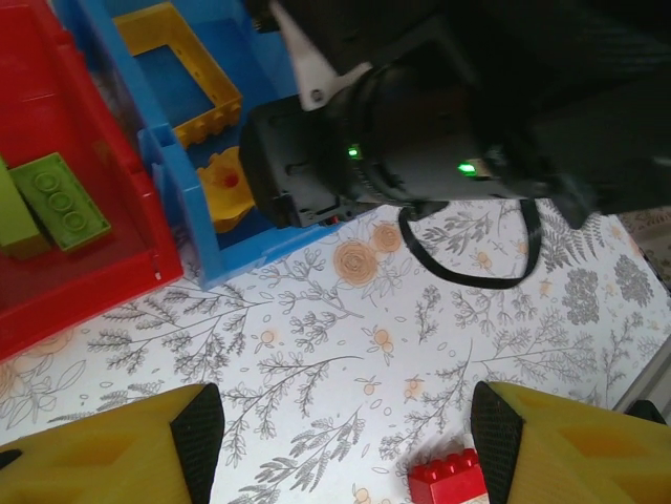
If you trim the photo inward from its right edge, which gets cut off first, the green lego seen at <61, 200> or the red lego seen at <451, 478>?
The red lego

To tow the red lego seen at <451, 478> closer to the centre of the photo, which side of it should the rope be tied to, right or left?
Left

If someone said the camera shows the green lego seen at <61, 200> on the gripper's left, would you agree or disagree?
Agree

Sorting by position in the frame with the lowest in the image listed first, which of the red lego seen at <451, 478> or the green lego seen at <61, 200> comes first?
The red lego

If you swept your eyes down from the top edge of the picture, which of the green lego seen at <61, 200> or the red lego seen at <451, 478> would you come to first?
The green lego

